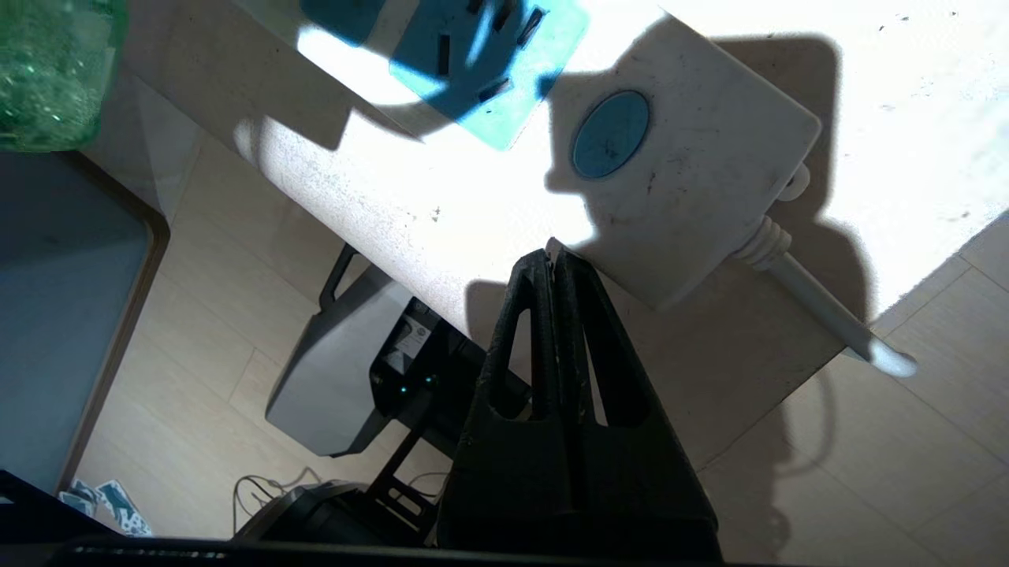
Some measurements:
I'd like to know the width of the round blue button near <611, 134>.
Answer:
The round blue button near <611, 134>: about 1.4 centimeters.
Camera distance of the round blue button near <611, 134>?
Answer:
It's roughly 11.3 centimeters from the lens.
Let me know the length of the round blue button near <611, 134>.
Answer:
2.1 centimeters.
